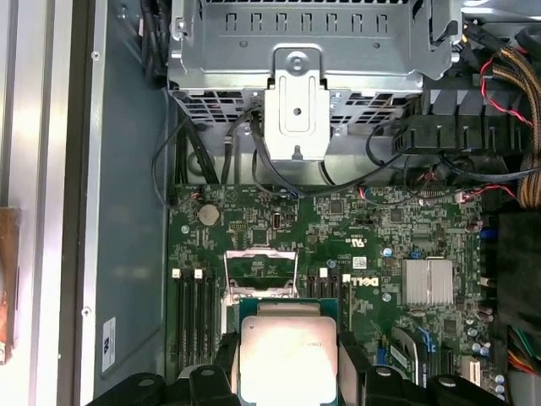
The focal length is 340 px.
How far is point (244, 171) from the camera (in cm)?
34.2
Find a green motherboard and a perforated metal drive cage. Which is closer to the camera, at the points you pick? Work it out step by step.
Green motherboard: at (399, 266), depth ≈ 32.2 cm
Perforated metal drive cage: at (322, 63), depth ≈ 25.0 cm
Comparison: 25.0 < 32.2
Closer: perforated metal drive cage
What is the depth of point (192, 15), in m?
0.212
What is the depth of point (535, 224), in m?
0.257
